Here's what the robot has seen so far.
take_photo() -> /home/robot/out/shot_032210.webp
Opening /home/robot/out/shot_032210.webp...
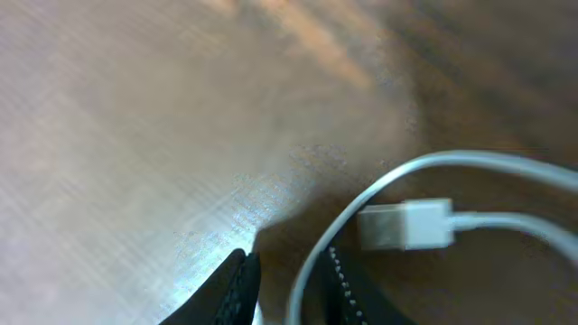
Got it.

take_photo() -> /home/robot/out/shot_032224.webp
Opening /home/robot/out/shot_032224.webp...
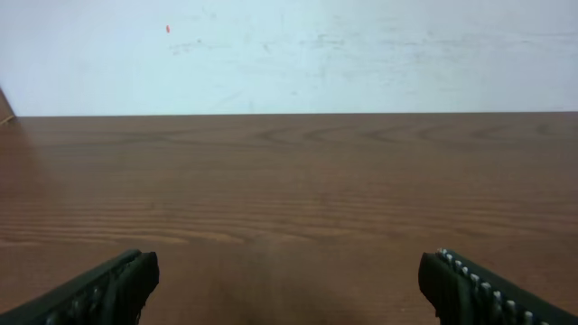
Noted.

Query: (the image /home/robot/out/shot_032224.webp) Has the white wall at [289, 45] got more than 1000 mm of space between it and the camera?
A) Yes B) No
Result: B) No
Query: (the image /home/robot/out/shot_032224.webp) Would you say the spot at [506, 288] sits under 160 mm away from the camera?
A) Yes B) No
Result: A) Yes
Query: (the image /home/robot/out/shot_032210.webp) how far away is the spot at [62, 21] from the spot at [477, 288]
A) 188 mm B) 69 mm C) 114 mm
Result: A) 188 mm
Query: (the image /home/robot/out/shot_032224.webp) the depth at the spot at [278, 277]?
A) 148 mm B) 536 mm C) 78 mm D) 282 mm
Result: D) 282 mm
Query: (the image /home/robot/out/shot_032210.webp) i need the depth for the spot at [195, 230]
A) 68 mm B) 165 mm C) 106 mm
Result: C) 106 mm
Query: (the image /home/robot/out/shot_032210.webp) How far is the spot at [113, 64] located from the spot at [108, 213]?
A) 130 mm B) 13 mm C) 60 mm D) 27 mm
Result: C) 60 mm
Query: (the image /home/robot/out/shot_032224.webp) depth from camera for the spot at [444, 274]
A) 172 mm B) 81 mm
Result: B) 81 mm
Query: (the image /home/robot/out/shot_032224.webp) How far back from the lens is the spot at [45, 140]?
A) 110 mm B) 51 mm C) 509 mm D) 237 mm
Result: C) 509 mm
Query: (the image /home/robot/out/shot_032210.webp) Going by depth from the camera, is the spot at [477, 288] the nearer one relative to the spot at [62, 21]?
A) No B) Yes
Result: B) Yes
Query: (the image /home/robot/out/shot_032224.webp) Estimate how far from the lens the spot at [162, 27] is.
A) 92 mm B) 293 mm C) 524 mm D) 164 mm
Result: C) 524 mm
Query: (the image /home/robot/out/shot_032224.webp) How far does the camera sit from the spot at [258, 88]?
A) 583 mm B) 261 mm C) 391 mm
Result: A) 583 mm
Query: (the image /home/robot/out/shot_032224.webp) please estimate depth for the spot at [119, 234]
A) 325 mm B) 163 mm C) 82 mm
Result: A) 325 mm
